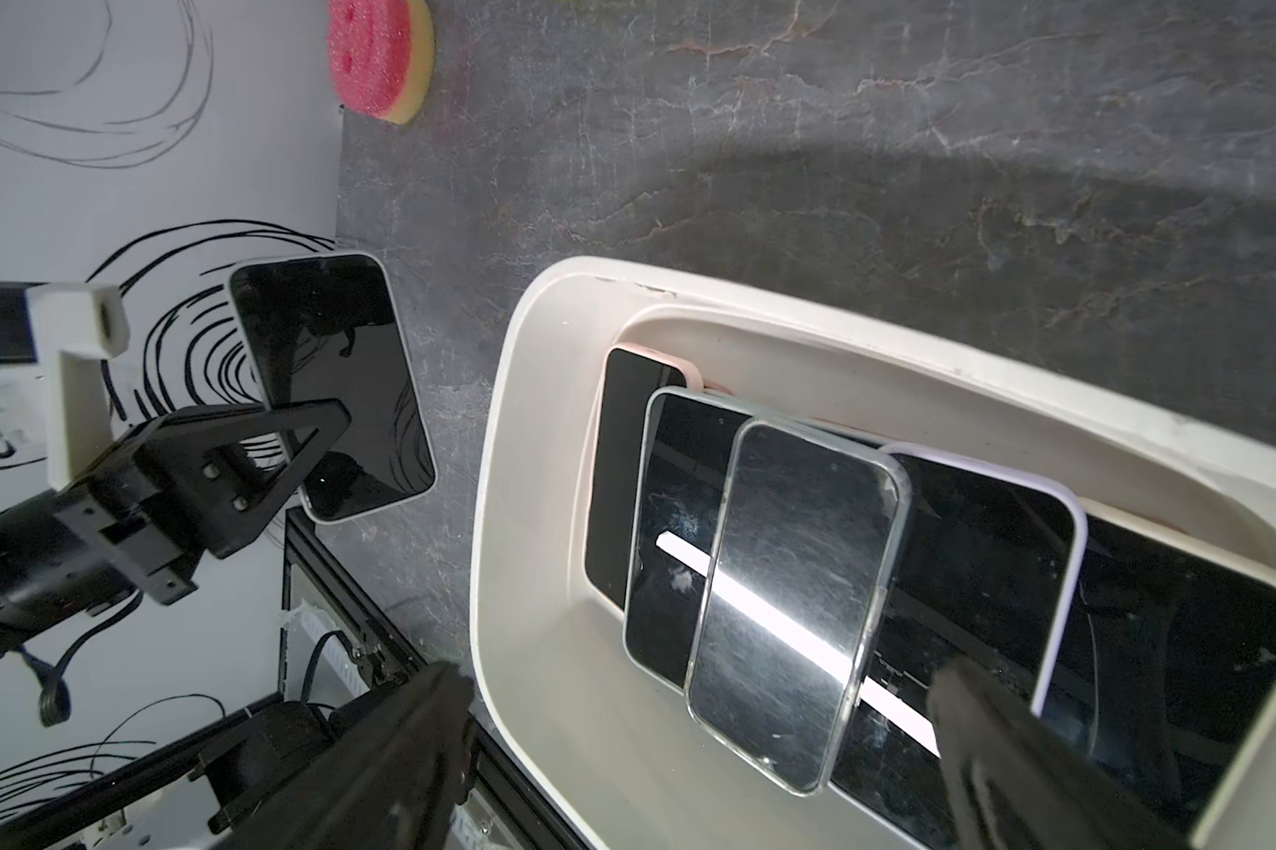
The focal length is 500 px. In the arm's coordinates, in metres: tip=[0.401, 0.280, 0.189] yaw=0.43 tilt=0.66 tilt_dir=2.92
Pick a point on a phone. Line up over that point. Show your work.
Phone: pixel (314, 304)
Going straight down, the gripper lands at: (867, 516)
Error right in the image ≈ -0.295 m
Error up in the image ≈ 0.084 m
Image right, in the arm's axes = (cos(yaw), sin(yaw)) = (cos(0.43), sin(0.43)) = (0.909, 0.417)
Image up, in the arm's axes = (-sin(yaw), cos(yaw)) = (-0.417, 0.909)
Move = error right × image right + error up × image up = -0.295 × (0.909, 0.417) + 0.084 × (-0.417, 0.909) = (-0.303, -0.047) m
Target = tip + move = (0.401, 0.280) + (-0.303, -0.047) = (0.098, 0.233) m
Length of the move = √((-0.303)² + (-0.047)²) = 0.307 m
Lined up already (within 0.02 m)? 0.307 ≥ 0.02, so no
